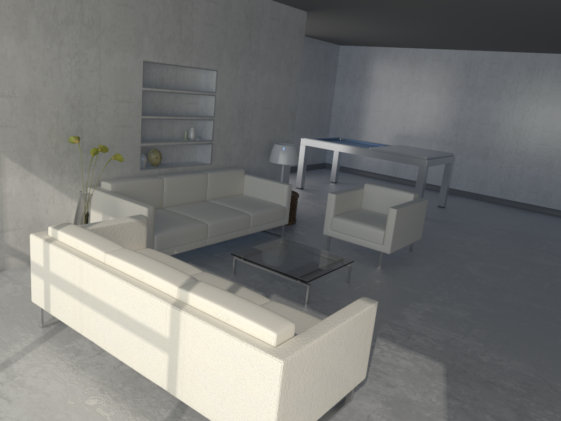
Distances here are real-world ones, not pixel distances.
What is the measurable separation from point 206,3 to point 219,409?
12.9 feet

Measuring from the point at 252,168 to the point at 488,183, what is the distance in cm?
469

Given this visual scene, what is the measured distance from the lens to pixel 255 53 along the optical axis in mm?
5436

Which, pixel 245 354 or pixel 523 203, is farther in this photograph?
pixel 523 203

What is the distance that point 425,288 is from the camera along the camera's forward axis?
14.0 ft

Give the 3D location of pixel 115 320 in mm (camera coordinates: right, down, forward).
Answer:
(-822, 551, 2427)

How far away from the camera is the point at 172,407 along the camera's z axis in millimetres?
2388

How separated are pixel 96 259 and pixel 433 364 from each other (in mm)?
2102

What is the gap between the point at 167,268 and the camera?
2.37 metres

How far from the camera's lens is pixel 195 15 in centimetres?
465

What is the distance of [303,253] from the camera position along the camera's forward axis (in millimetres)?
4241

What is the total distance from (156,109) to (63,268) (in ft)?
8.21

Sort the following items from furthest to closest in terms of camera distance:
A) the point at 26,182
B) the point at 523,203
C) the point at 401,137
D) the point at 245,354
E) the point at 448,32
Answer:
the point at 401,137
the point at 523,203
the point at 448,32
the point at 26,182
the point at 245,354

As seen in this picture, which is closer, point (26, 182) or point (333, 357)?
point (333, 357)

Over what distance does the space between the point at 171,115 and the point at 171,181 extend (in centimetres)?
65

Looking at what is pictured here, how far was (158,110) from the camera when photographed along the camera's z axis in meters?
4.82

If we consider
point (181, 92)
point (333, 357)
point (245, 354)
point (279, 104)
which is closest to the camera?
point (245, 354)

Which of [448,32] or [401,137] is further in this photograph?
[401,137]

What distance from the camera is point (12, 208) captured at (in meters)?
3.69

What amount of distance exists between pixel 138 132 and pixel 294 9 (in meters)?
2.62

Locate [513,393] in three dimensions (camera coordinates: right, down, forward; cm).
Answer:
(134, 106, 280)

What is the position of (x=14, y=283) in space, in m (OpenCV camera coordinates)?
(-1.93, 0.53, 3.53)

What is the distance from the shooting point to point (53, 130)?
12.5 ft
